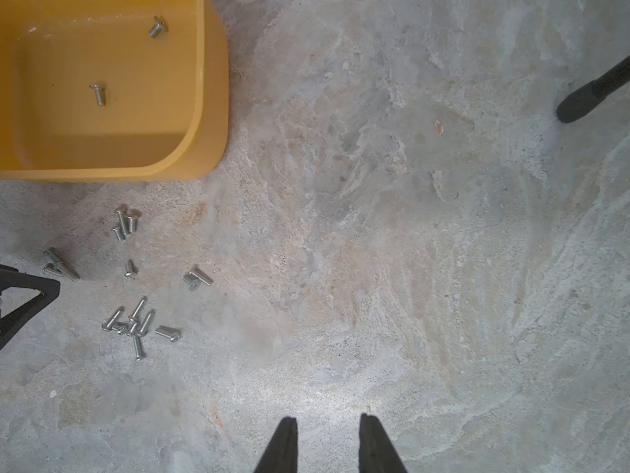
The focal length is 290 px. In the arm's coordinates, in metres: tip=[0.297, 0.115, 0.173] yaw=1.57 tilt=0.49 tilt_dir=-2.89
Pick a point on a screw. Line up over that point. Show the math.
Screw: pixel (159, 26)
Going straight down, the gripper lands at: (354, 327)
Offset right in the picture: about -0.173 m
Offset up in the picture: about 0.249 m
Picture right, in the arm's axes = (cos(yaw), sin(yaw)) = (cos(1.57), sin(1.57)) = (0.001, 1.000)
Picture up, in the arm's axes = (-sin(yaw), cos(yaw)) = (-1.000, 0.001)
Move = offset right * picture right + offset up * picture up = -0.173 * (0.001, 1.000) + 0.249 * (-1.000, 0.001) = (-0.249, -0.173) m
Target = tip + move = (0.297, 0.115) + (-0.249, -0.173) = (0.048, -0.058) m
Distance to move = sqrt((-0.249)^2 + (-0.173)^2) = 0.303 m
Lined up already (within 0.02 m)? 0.303 >= 0.02, so no
